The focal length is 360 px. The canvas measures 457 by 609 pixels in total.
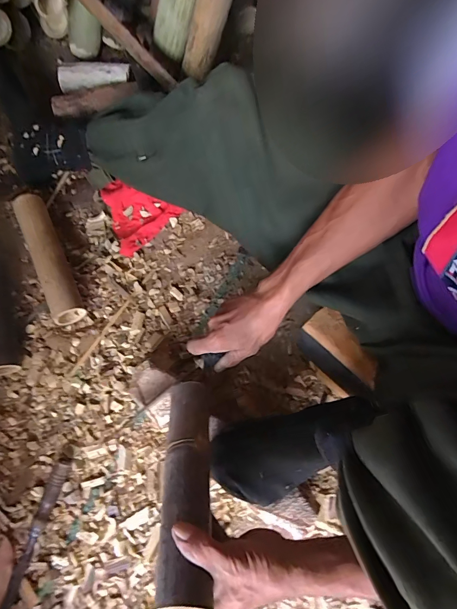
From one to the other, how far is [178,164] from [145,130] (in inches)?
2.86

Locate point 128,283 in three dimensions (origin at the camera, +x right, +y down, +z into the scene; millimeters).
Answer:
(-188, -35, 649)

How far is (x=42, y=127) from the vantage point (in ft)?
2.19

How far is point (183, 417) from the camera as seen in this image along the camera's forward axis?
0.46 metres

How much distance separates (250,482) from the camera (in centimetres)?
47.4

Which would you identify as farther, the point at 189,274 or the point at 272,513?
the point at 189,274

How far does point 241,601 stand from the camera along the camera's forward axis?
32.2cm

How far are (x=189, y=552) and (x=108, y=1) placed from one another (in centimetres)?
94.8

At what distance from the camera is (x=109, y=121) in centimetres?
59.9

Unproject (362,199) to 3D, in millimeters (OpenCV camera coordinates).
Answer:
(141, -111, 434)

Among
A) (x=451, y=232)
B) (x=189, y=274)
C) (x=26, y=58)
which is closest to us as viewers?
(x=451, y=232)

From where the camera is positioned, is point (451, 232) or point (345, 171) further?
point (345, 171)

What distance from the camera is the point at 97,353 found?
1.962 ft

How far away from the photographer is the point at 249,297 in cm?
50.3

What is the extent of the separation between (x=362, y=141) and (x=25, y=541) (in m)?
0.73

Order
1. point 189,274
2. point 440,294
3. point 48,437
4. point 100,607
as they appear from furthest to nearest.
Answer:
1. point 189,274
2. point 48,437
3. point 100,607
4. point 440,294

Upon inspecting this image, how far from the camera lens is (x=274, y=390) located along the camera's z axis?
1.949 feet

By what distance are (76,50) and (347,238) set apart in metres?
0.75

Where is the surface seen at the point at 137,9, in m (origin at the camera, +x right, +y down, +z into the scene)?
(-0.205, -0.622, 0.814)

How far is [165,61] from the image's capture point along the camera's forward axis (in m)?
0.76

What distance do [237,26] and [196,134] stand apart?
444 mm

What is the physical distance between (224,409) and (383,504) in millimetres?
389
